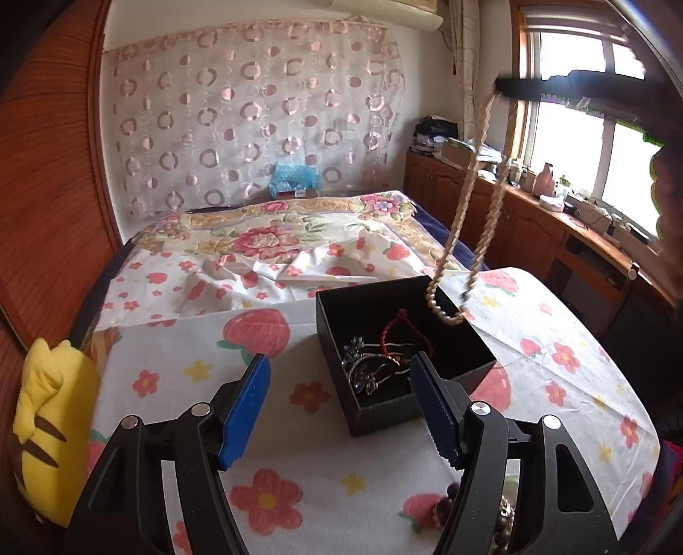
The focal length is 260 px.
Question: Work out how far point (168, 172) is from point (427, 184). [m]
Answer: 2.010 metres

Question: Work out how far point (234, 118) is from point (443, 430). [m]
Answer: 2.036 metres

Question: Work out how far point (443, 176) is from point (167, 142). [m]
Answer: 2.045 metres

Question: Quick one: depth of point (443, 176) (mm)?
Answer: Estimated at 1691 millimetres.

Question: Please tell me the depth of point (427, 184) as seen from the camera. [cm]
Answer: About 190.1 centimetres from the camera.

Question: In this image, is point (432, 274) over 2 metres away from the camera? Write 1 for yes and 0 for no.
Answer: 0

